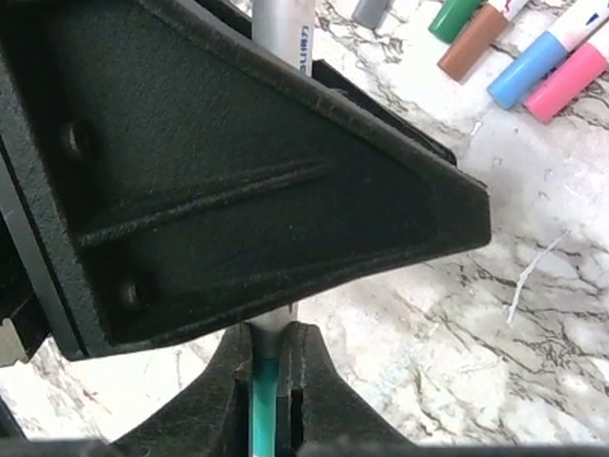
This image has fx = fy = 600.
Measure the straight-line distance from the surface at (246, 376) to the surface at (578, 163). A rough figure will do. 18cm
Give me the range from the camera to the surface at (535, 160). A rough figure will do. 24cm
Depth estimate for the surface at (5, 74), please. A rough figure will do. 9cm
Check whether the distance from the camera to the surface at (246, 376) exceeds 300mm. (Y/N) N
